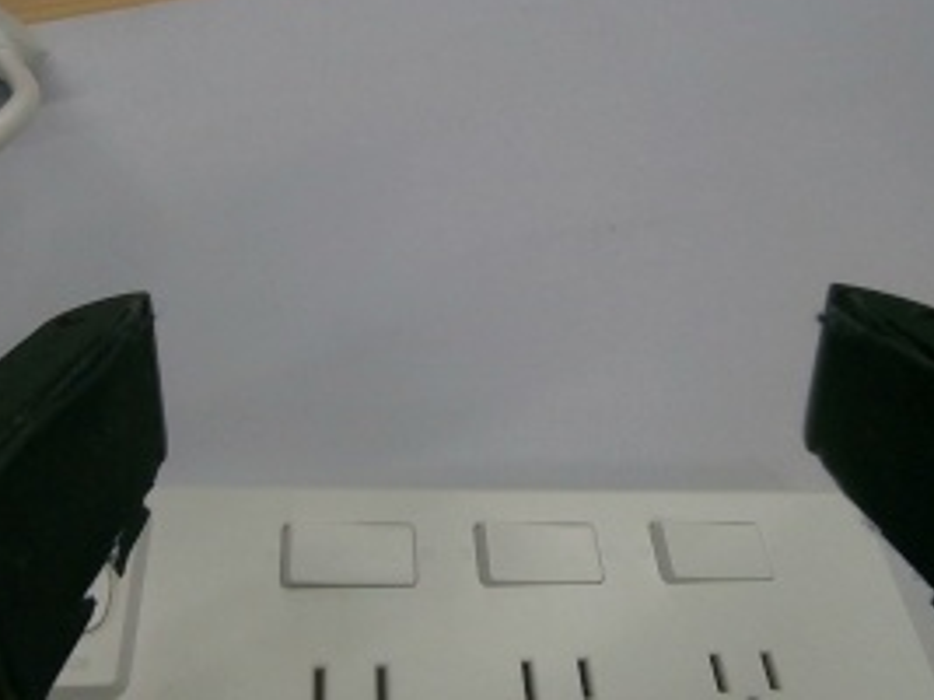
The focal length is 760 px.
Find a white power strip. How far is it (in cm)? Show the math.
Position in the image: (320, 593)
Opposite edges: (113, 593), (893, 593)
Apparent size = 893 - 113 = 780 px
Physical size ≈ 18.3 cm
Distance from the camera = focal length × physical size / apparent size = 760 × 18.3 / 780 = 17.8 cm
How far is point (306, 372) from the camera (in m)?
0.222
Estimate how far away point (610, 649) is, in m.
0.166
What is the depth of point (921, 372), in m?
0.076
